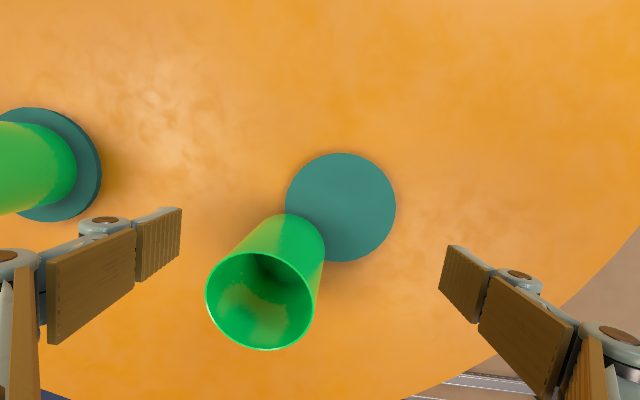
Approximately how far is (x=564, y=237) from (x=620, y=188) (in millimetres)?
87

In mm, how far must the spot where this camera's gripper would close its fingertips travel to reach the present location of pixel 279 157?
184

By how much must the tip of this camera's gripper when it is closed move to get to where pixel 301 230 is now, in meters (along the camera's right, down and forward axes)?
(-0.016, 0.000, 0.121)

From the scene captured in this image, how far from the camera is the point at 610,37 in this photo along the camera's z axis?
0.33 metres

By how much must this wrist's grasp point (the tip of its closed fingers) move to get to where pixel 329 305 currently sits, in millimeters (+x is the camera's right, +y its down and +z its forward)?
(16, 107, 194)

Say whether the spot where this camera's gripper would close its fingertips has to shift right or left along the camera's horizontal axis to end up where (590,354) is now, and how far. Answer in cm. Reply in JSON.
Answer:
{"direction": "right", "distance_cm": 8.8}

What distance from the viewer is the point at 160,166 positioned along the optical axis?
35.7 cm

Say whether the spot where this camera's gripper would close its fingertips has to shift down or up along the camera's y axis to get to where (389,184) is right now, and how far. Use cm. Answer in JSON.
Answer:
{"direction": "up", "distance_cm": 5.2}

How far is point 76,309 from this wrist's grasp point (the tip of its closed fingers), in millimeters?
124

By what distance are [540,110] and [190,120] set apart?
411 millimetres

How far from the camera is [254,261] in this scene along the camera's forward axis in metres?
0.37

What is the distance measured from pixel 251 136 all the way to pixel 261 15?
13.2 cm

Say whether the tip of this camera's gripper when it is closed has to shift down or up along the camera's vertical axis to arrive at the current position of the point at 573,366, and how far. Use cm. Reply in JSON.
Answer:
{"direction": "down", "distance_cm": 2.9}

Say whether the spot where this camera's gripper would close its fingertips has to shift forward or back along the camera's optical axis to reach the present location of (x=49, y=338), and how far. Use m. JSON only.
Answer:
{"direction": "back", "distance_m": 0.093}

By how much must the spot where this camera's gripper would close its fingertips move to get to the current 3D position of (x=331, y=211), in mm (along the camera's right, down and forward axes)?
(18, -19, 161)

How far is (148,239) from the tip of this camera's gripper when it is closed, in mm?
97

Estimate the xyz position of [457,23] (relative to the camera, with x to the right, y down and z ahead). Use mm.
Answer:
(153, -197, 328)

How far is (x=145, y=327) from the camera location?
0.40 meters

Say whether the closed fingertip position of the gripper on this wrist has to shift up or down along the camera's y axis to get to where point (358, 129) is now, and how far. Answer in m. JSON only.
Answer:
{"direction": "up", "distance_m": 0.117}

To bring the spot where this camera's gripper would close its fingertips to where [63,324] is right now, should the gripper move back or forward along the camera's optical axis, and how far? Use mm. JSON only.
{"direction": "back", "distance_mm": 91}
